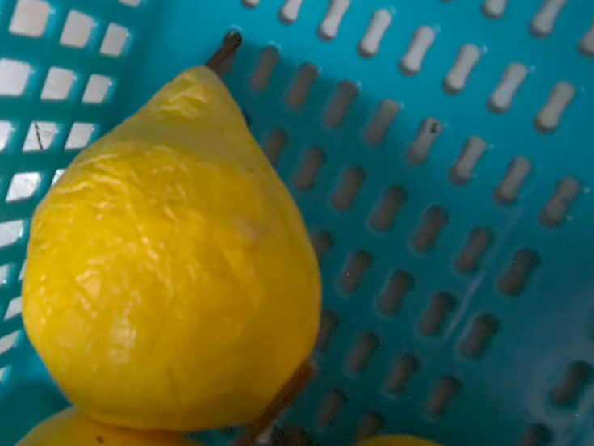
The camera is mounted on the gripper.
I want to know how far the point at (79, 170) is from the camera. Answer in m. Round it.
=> 0.08 m
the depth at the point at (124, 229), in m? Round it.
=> 0.08 m
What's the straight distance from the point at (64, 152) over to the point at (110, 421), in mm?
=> 53 mm
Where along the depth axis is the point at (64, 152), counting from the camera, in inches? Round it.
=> 4 in
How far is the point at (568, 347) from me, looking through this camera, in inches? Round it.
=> 5 in
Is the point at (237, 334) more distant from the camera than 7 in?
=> no
